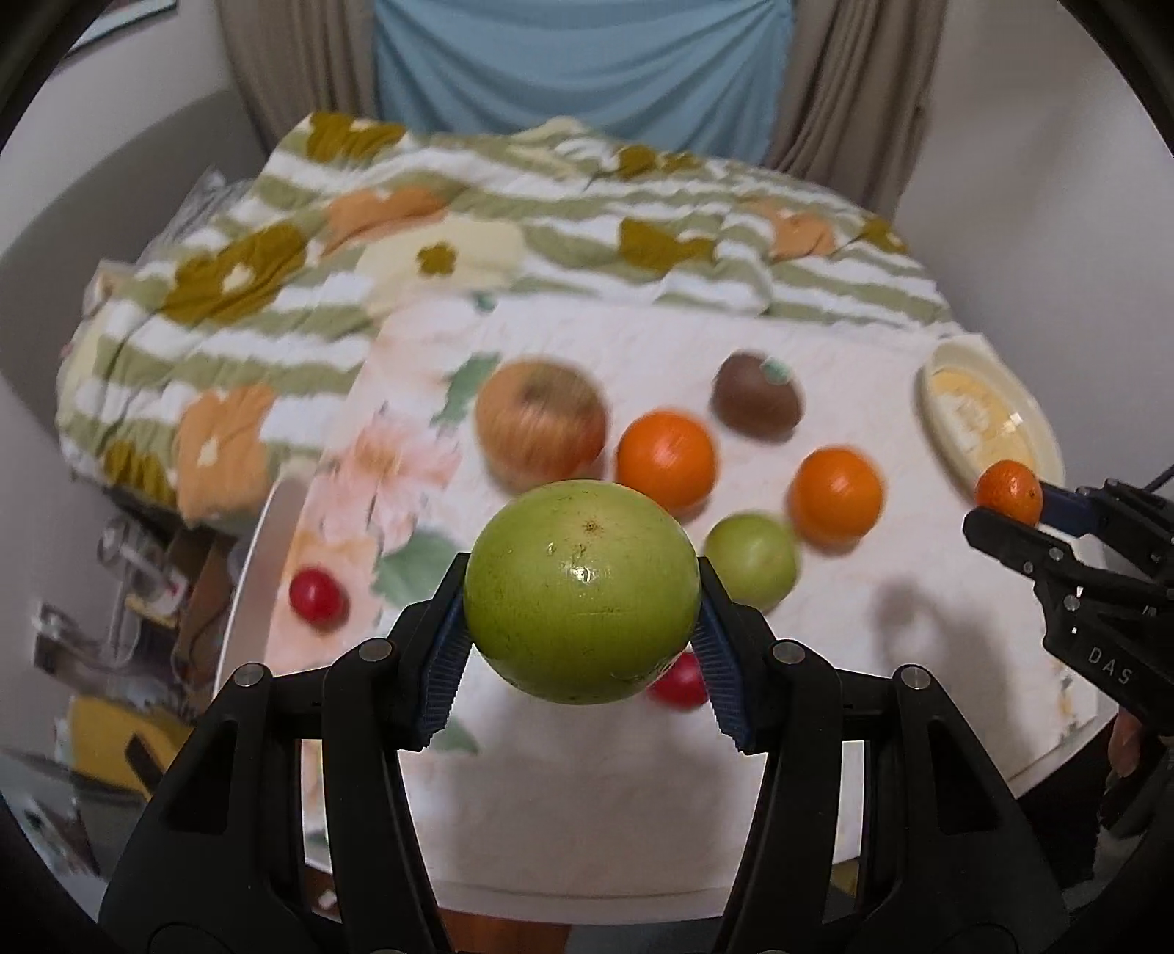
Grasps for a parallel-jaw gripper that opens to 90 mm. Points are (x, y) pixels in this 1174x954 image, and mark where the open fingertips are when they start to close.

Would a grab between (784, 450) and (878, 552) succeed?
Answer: Yes

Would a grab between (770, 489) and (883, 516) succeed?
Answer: Yes

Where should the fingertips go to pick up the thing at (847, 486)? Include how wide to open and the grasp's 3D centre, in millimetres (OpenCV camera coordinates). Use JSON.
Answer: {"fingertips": [[787, 456], [871, 552]], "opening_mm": 80, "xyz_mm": [147, 32, 239]}

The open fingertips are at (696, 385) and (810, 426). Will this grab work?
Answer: Yes

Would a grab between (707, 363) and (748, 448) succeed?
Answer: Yes

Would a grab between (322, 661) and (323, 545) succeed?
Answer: Yes

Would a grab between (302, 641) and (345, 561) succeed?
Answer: Yes

